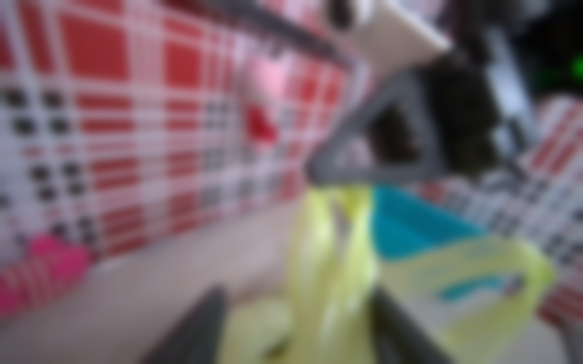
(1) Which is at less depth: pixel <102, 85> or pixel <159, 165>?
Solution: pixel <102, 85>
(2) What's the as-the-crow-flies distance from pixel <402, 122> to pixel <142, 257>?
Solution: approximately 50.4 centimeters
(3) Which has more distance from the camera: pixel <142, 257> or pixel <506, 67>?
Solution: pixel <142, 257>
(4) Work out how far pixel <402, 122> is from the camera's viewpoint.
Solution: approximately 12.3 centimeters
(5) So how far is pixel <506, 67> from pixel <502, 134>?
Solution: approximately 3.1 centimeters
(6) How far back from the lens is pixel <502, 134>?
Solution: approximately 10.1 centimeters
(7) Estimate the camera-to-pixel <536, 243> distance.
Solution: approximately 52.1 centimeters
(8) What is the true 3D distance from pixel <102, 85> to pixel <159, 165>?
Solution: approximately 15.5 centimeters
